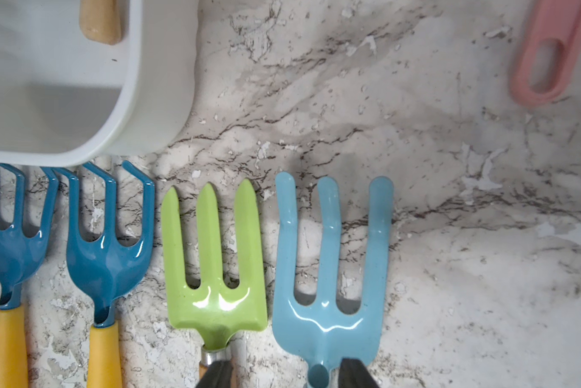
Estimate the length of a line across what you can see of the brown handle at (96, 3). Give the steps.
True size ≈ 2.0 cm
Endpoints: (80, 5), (116, 2)
Size in the image = √((116 − 80)² + (5 − 2)²) = 36 px
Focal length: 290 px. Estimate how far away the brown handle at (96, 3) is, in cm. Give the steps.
Depth = focal length × true size ÷ size in the image = 290 × 2.0 ÷ 36 = 16.1 cm
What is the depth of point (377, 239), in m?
0.159
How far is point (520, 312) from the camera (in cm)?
14.9
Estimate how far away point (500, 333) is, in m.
0.153
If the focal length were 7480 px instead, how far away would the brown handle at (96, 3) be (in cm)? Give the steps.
Depth = focal length × true size ÷ size in the image = 7480 × 2.0 ÷ 36 = 415.6 cm
